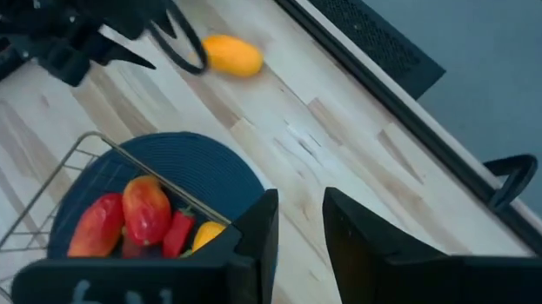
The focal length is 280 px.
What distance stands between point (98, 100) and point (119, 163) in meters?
0.133

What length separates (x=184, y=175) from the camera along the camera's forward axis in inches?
18.78

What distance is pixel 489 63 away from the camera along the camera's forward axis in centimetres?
134.2

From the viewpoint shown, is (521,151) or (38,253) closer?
(38,253)

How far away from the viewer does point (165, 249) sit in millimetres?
422

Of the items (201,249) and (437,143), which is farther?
(437,143)

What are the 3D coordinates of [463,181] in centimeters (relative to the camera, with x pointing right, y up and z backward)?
(30.4, -4.6, -43.5)

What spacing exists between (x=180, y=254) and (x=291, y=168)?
0.217m

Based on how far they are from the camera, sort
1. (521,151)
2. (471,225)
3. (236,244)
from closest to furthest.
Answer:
1. (236,244)
2. (471,225)
3. (521,151)

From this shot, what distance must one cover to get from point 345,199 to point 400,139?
414 millimetres

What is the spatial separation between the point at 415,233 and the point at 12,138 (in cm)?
72.3

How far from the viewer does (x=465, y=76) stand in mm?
1337

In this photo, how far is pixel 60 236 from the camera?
1.541ft

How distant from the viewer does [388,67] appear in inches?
30.69

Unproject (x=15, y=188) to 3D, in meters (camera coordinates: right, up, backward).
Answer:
(-0.453, -0.065, -0.498)

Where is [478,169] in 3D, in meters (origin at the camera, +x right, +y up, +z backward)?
(0.320, -0.028, -0.426)

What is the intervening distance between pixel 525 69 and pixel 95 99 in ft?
5.801

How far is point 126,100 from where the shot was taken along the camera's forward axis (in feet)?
1.699

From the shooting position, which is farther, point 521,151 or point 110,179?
point 521,151

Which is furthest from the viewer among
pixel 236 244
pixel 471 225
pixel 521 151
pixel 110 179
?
pixel 521 151

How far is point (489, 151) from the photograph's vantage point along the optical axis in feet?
4.105

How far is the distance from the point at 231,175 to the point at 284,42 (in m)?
0.260

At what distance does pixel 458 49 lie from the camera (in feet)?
4.491
